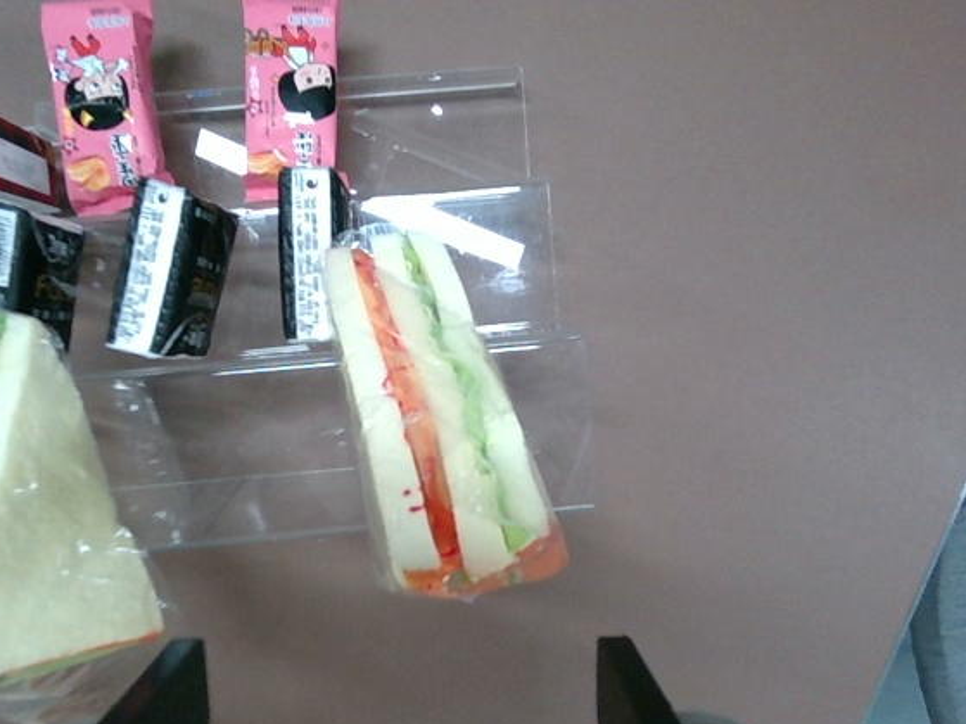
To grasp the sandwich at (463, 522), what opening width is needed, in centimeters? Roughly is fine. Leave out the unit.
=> 5
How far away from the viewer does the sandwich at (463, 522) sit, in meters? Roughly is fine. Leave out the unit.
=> 0.18
